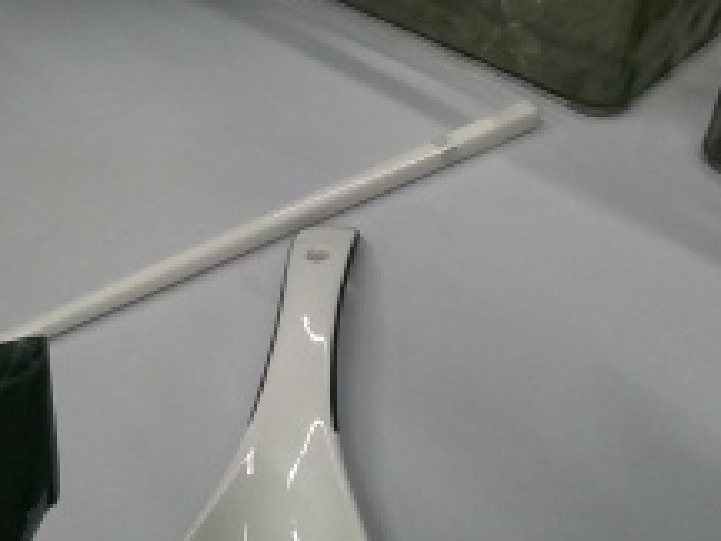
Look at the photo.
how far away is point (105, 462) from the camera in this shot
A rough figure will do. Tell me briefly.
Roughly 6 in.

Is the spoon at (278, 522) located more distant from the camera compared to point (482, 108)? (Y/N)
N.

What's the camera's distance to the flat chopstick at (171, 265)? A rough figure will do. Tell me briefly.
Its depth is about 8 in.

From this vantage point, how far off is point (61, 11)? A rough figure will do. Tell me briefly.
12 in or so.

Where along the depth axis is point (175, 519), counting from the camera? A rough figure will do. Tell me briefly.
Looks like 6 in.

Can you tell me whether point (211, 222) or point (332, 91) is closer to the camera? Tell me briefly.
Point (211, 222) is nearer.

